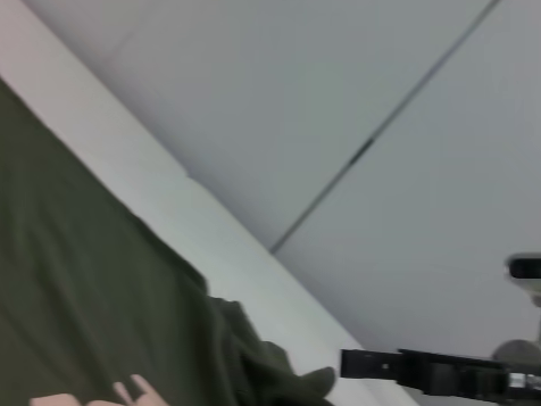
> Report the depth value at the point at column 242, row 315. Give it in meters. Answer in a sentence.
Measured from the camera, the point at column 242, row 315 is 0.576 m away.
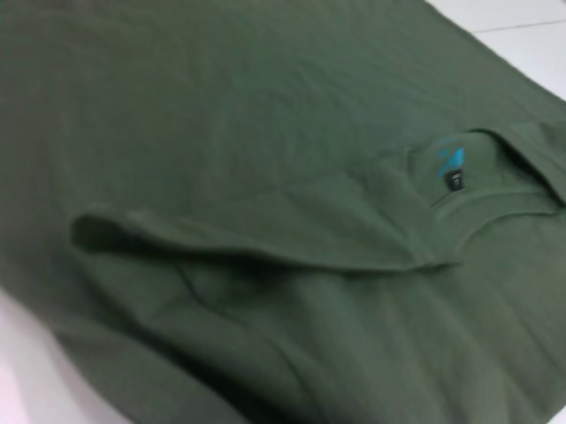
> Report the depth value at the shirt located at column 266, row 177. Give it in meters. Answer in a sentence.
Measured from the camera, the shirt located at column 266, row 177 is 0.331 m away.
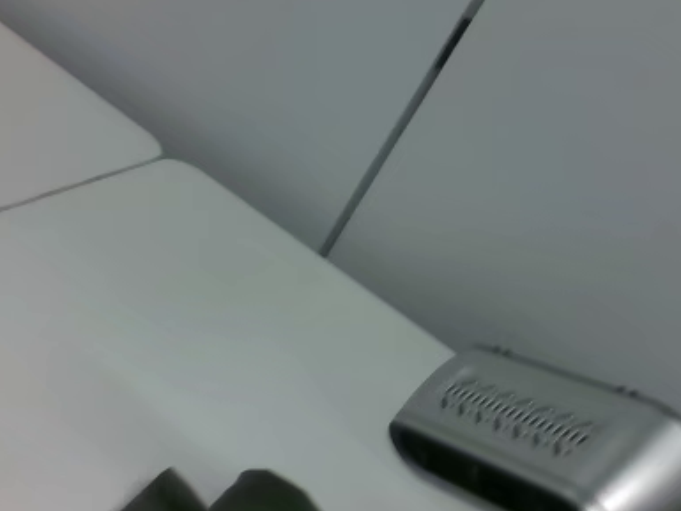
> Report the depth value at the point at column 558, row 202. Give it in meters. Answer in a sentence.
Measured from the camera, the point at column 558, row 202 is 0.813 m away.
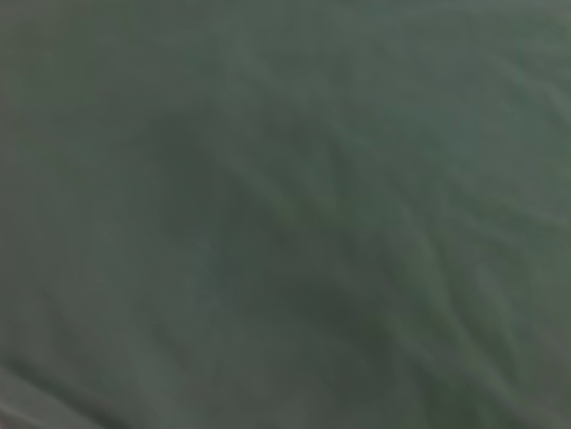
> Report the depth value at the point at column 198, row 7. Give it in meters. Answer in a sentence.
Measured from the camera, the point at column 198, row 7 is 0.360 m away.
